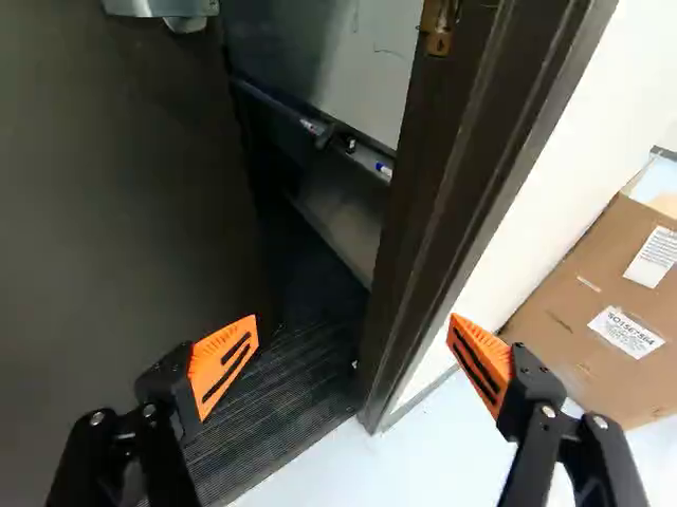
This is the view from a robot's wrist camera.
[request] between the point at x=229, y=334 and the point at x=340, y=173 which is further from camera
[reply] The point at x=340, y=173 is the more distant one.
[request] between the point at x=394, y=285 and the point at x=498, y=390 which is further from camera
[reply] The point at x=394, y=285 is the more distant one.
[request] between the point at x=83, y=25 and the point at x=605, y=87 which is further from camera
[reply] The point at x=83, y=25 is the more distant one.
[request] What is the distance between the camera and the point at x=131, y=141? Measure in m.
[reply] Depth: 0.38 metres.
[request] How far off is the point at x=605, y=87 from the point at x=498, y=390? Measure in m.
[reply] I'd say 0.32 metres.
